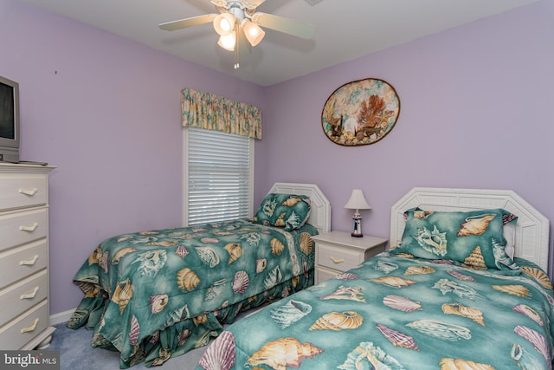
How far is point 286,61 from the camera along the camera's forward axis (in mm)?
3100

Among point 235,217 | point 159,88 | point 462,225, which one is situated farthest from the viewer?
point 235,217

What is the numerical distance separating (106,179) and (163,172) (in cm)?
55

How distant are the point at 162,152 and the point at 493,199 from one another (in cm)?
310

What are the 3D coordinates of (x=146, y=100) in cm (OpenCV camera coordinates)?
(-135, -87, 283)

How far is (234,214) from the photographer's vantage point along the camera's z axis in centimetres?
371

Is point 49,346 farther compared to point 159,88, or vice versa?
point 159,88

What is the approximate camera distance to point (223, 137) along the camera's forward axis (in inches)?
139

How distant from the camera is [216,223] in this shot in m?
3.25

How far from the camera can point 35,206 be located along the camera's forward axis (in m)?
1.80

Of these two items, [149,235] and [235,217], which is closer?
[149,235]

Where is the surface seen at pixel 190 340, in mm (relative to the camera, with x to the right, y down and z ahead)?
(-647, 1160, 2031)

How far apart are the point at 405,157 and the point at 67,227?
316 cm

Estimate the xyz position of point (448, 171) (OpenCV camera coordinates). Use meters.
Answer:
(1.51, -0.12, 2.40)

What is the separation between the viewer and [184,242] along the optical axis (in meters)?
2.24

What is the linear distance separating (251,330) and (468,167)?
224cm

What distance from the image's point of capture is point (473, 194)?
2230 mm

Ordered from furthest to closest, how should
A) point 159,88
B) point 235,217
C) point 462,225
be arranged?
point 235,217 > point 159,88 > point 462,225

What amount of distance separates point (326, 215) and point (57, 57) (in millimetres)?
2966

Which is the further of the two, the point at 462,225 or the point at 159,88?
the point at 159,88

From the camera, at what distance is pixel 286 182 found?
372cm

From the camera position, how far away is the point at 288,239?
9.19ft

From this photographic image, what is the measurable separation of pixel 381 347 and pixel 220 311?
5.26 ft
